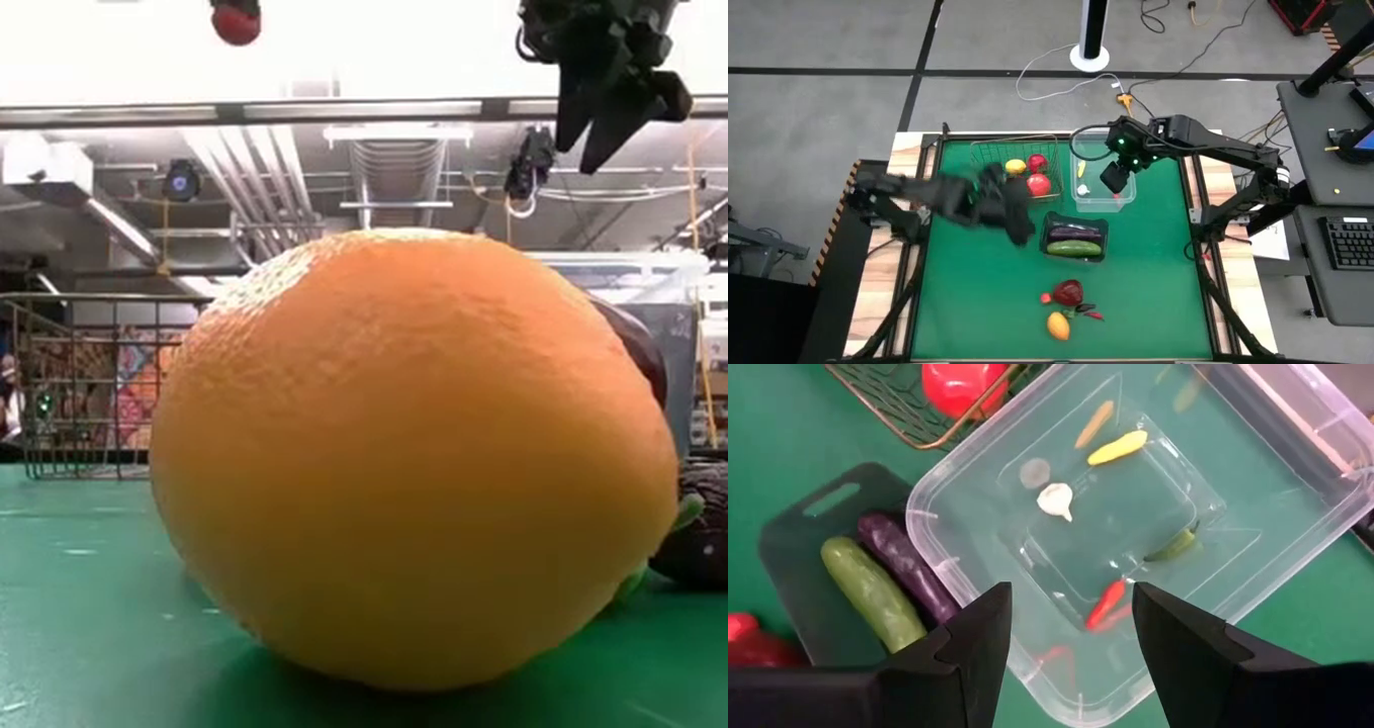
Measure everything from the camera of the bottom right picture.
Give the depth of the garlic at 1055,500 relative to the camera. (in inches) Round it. About 13 in.
